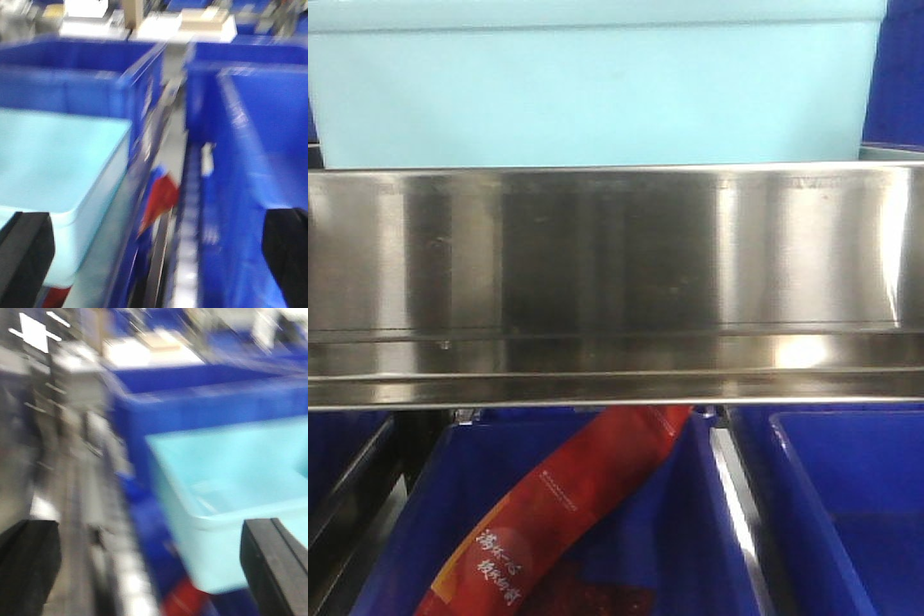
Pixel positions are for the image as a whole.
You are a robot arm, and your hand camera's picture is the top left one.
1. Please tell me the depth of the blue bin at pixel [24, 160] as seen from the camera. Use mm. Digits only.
556
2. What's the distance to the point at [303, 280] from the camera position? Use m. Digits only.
0.092
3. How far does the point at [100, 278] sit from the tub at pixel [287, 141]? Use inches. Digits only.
17.6
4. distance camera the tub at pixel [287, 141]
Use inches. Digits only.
24.1
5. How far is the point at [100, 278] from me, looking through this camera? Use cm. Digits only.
33.1
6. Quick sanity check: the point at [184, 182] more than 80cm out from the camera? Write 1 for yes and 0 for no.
0
